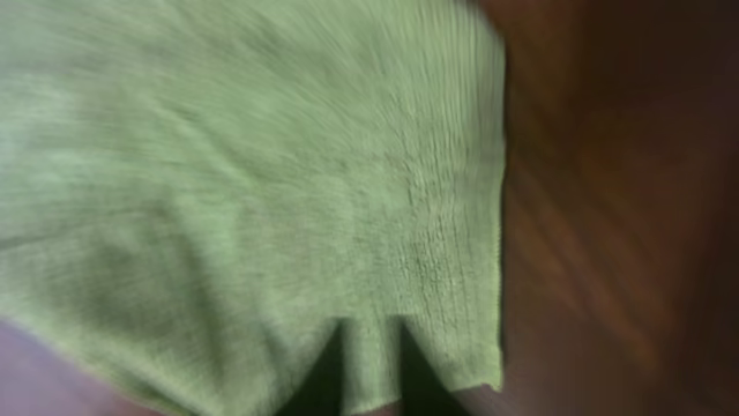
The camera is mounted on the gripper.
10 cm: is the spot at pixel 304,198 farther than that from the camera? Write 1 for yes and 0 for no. 1
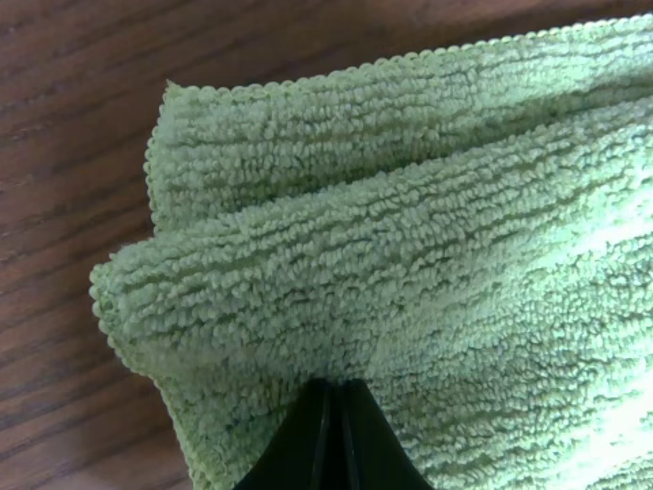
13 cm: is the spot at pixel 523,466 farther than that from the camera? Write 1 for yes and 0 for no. 0
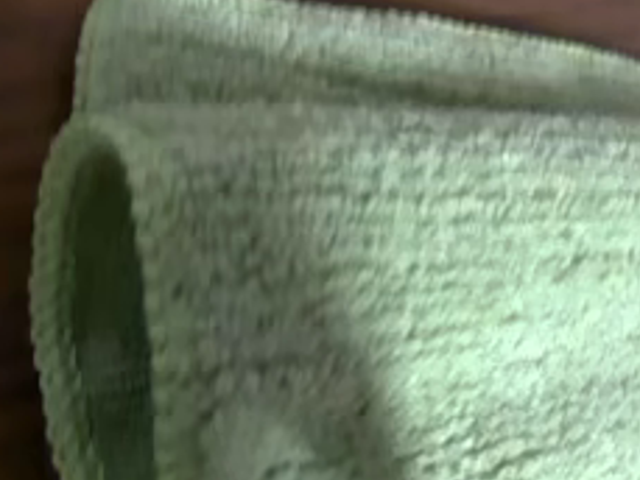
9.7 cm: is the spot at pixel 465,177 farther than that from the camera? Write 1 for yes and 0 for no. 1
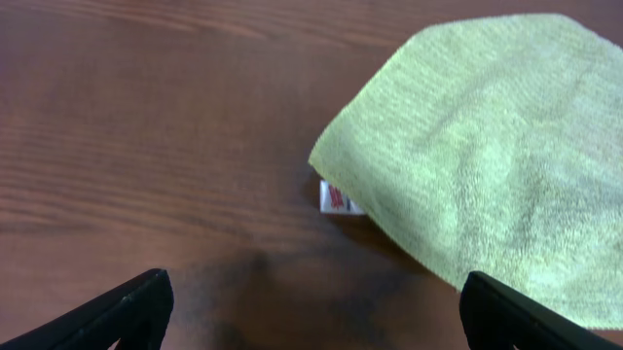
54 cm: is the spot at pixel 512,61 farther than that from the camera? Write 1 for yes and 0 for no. 0
